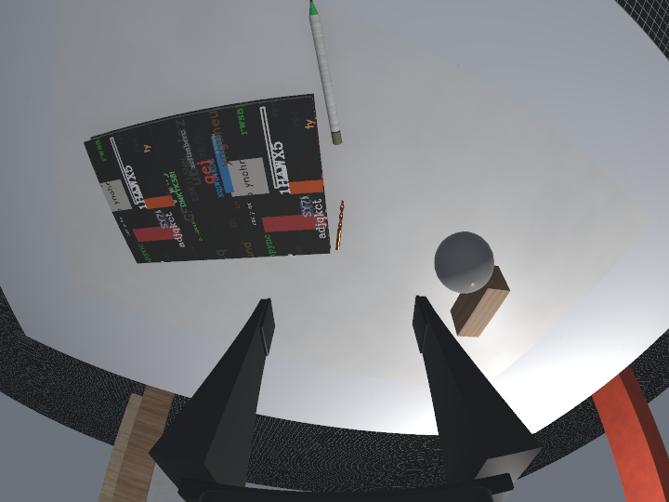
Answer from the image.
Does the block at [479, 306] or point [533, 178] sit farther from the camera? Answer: The block at [479, 306]
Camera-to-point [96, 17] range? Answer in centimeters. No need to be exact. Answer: 18 centimeters
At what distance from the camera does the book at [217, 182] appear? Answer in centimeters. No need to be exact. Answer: 27 centimeters
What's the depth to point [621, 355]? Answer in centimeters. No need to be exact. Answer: 49 centimeters
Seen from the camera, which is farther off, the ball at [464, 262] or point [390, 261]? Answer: Point [390, 261]
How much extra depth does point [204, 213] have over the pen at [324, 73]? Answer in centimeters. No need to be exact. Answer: 7 centimeters
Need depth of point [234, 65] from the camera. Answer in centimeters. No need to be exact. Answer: 22 centimeters
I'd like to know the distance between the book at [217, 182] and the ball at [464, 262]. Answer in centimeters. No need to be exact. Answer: 22 centimeters
